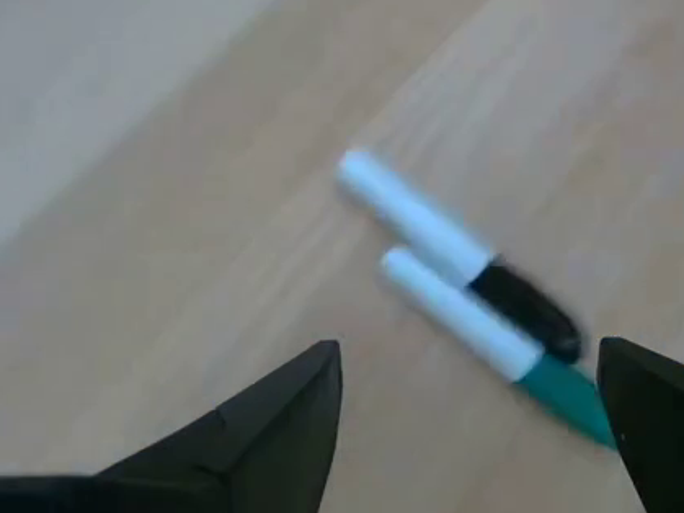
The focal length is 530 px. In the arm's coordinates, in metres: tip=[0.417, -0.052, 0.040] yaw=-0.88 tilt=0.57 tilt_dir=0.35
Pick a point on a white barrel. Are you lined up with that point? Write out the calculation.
White barrel: at (485, 332)
Going straight down, the gripper lands at: (417, 359)
Offset right in the picture ≈ 0.019 m
Offset up in the picture ≈ 0.007 m
Picture right, in the arm's axes = (cos(yaw), sin(yaw)) = (cos(-0.88), sin(-0.88)) = (0.637, -0.771)
Picture up, in the arm's axes = (-sin(yaw), cos(yaw)) = (0.771, 0.637)
Move = offset right × picture right + offset up × picture up = 0.019 × (0.637, -0.771) + 0.007 × (0.771, 0.637) = (0.017, -0.010) m
Target = tip + move = (0.417, -0.052) + (0.017, -0.010) = (0.434, -0.062) m
Distance to move = √(0.017² + (-0.010)²) = 0.01972 m
Lined up (within 0.02 m)? 0.01972 < 0.02, so yes
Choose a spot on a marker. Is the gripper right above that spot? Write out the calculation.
Marker: at (467, 262)
Going straight down, the gripper lands at: (417, 359)
Offset right in the picture ≈ 0.014 m
Offset up in the picture ≈ 0.028 m
Picture right, in the arm's axes = (cos(yaw), sin(yaw)) = (cos(-0.88), sin(-0.88)) = (0.637, -0.771)
Picture up, in the arm's axes = (-sin(yaw), cos(yaw)) = (0.771, 0.637)
Move = offset right × picture right + offset up × picture up = 0.014 × (0.637, -0.771) + 0.028 × (0.771, 0.637) = (0.031, 0.007) m
Target = tip + move = (0.417, -0.052) + (0.031, 0.007) = (0.448, -0.045) m
Distance to move = √(0.031² + 0.007²) = 0.032 m
Lined up (within 0.02 m)? 0.032 ≥ 0.02, so no
